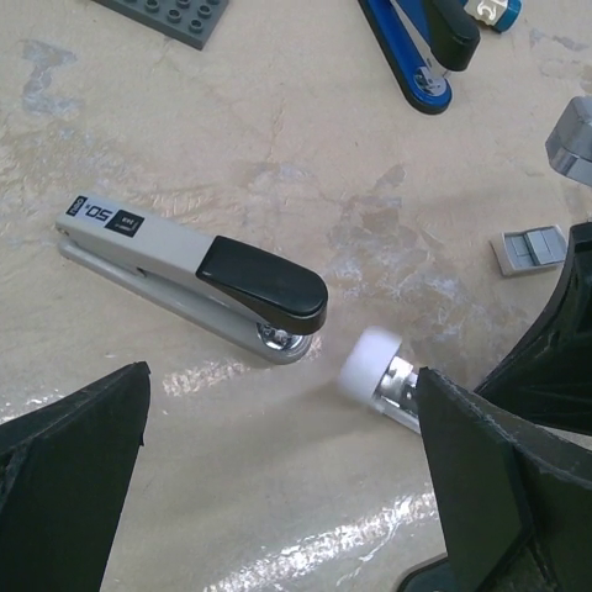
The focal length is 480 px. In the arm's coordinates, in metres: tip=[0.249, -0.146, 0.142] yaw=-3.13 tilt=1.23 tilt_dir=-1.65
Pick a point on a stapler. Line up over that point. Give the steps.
Stapler: pixel (264, 302)
Where the gripper would land: (232, 427)
Gap right in the picture ≈ 0.005 m
Gap up in the picture ≈ 0.050 m
Picture right, in the arm's axes = (cos(yaw), sin(yaw)) = (cos(-3.13), sin(-3.13)) = (-1.000, -0.012)
Picture up, in the arm's axes = (-sin(yaw), cos(yaw)) = (0.012, -1.000)
Move = gap right · picture right + gap up · picture up = 0.005 · (-1.000, -0.012) + 0.050 · (0.012, -1.000) = (-0.004, -0.050) m
Goal = tip + move = (0.249, -0.146) + (-0.004, -0.050) = (0.245, -0.196) m
Distance to move = √((-0.004)² + (-0.050)²) = 0.050 m
Lined up before the move (within 0.02 m)? 0.050 ≥ 0.02, so no
